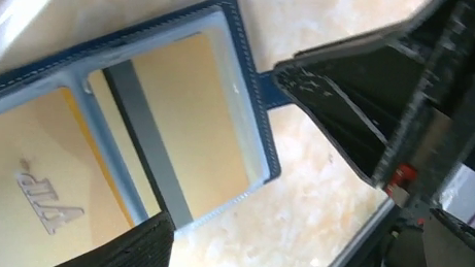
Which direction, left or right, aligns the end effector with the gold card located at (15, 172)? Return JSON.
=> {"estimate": "left"}
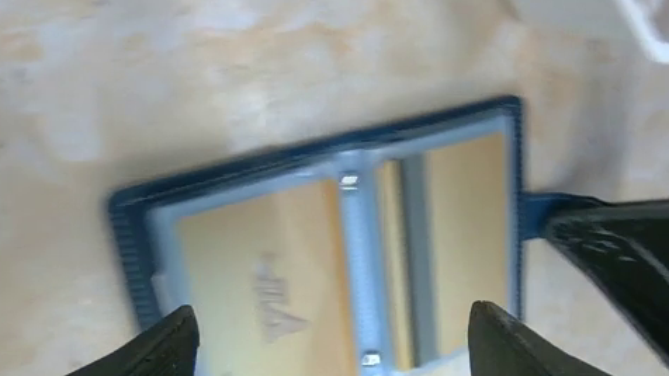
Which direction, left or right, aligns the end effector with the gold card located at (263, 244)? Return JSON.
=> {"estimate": "left"}
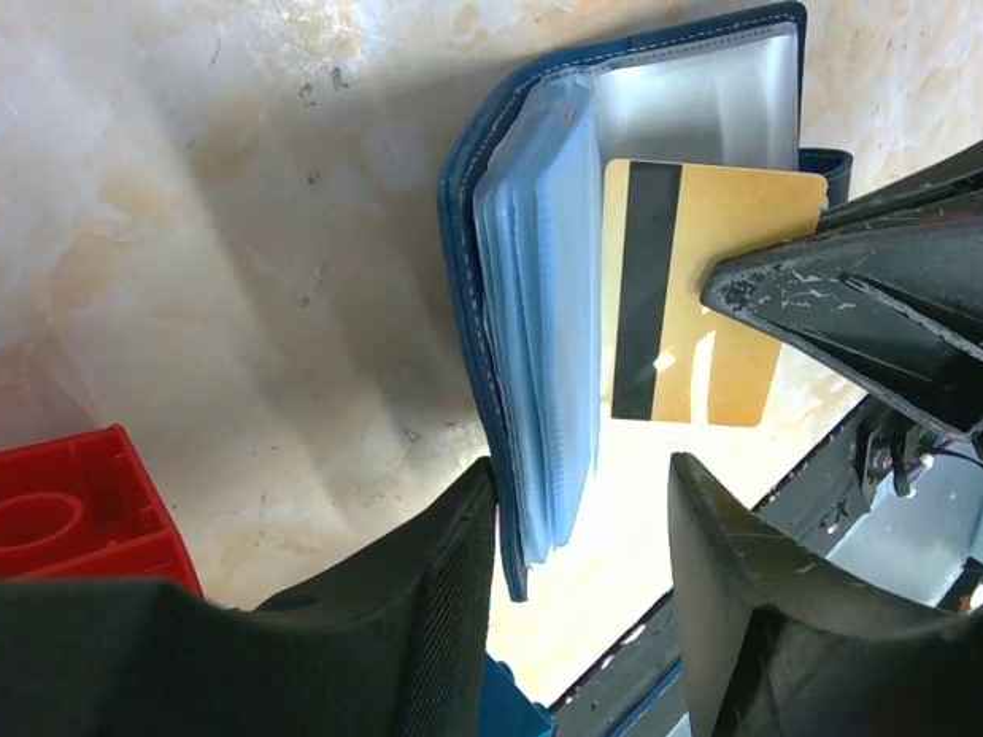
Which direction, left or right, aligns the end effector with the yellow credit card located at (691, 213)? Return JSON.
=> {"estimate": "right"}
